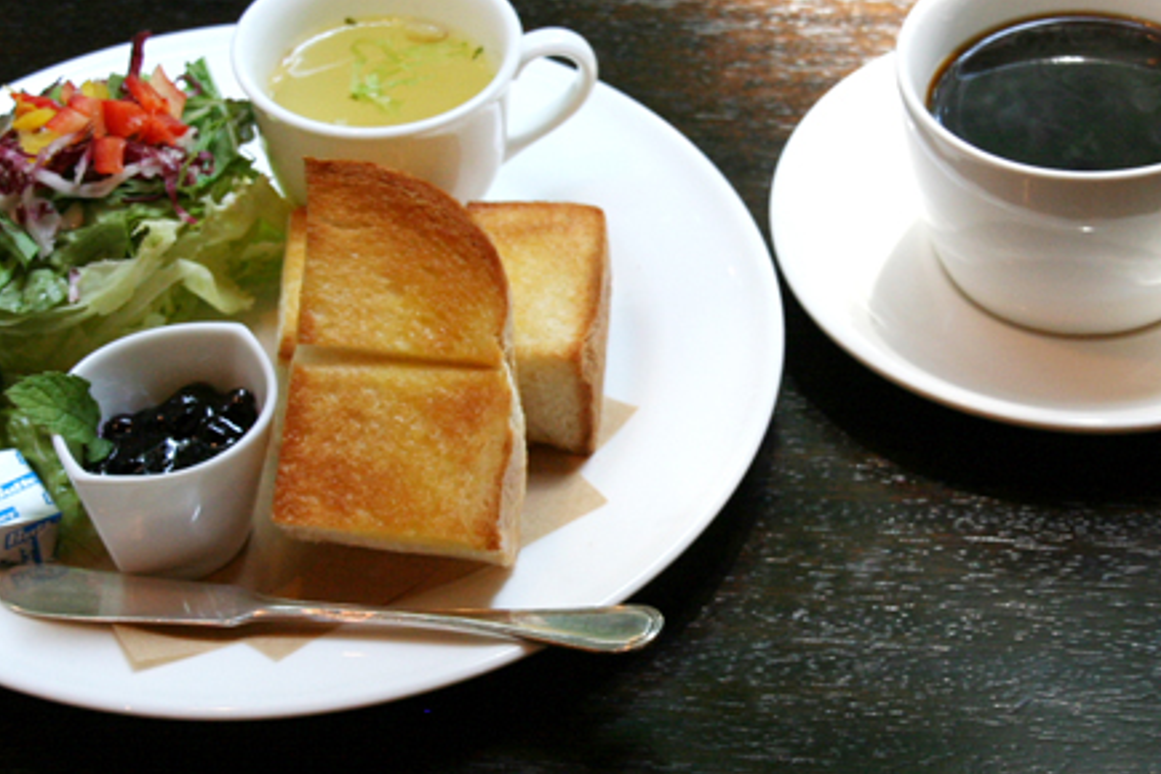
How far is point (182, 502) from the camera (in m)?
0.575
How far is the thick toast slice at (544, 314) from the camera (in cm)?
61.6
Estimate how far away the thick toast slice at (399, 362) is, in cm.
58.3
